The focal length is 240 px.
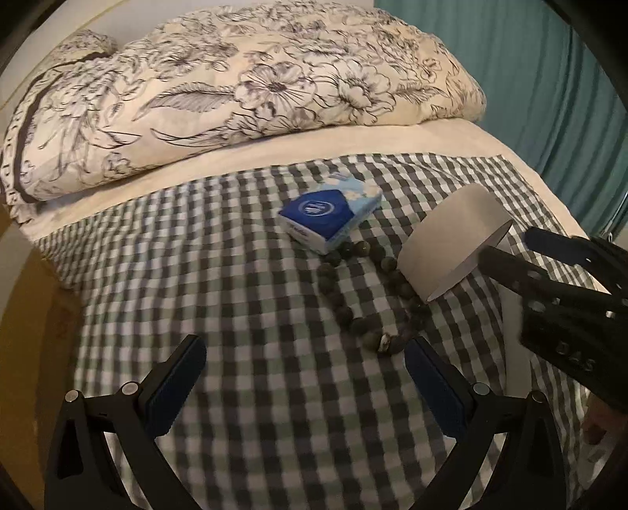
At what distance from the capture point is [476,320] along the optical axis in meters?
0.140

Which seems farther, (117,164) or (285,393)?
(117,164)

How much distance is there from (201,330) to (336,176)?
16.3cm

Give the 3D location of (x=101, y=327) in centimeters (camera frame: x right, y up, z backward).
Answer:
(-16.7, -4.8, -14.3)

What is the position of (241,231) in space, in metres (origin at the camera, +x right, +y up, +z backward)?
(-0.052, 0.031, -0.193)

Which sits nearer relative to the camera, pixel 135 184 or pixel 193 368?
pixel 193 368

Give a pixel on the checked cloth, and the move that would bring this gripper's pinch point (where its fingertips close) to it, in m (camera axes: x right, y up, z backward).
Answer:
(243, 298), offset (-0.040, 0.015, -0.028)

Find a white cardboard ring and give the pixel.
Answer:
[451, 243]

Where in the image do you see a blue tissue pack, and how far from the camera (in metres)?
(330,214), 0.171 metres

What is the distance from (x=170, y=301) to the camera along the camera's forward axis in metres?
0.158

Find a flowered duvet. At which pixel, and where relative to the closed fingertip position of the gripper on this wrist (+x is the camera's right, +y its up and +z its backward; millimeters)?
(236, 90), offset (-84, 254, -99)

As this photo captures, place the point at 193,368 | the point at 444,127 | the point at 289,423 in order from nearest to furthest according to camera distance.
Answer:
the point at 193,368
the point at 289,423
the point at 444,127

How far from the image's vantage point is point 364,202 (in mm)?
174

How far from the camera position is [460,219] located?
0.322ft

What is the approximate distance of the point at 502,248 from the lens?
16.4cm

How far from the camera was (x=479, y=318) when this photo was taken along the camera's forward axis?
140 millimetres

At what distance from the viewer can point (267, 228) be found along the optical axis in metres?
0.194

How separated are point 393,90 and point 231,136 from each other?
25.1 cm

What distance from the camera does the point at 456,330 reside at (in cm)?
13.9

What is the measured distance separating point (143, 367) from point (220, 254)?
10.4cm

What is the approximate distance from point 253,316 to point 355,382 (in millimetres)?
75
